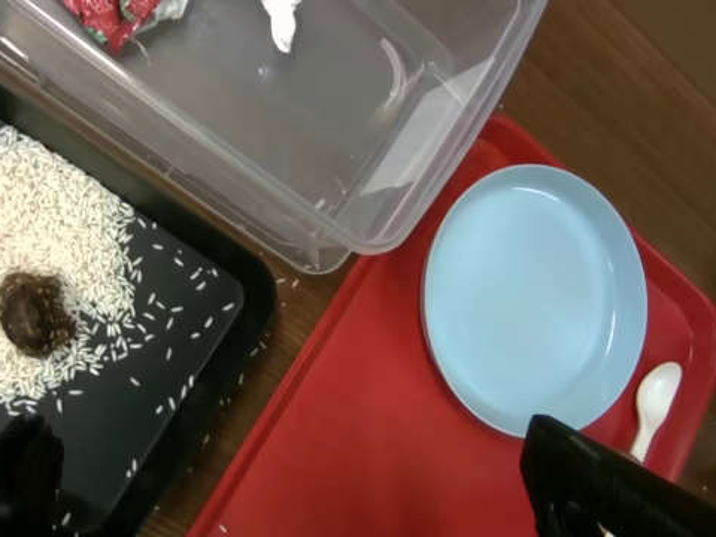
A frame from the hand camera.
**If the end effector wanted to touch the red tray at 369,460, how should it shift along each of its own axes (cm)?**
right 4.9 cm, then down 17.2 cm, then forward 15.2 cm

**After a 50 cm push forward along its pointing axis, is the end effector still shy of the white spoon at 660,382? (yes/no)**
no

**The white spoon at 660,382 sideways from the fingers: how far (cm)?**
right 28.0 cm

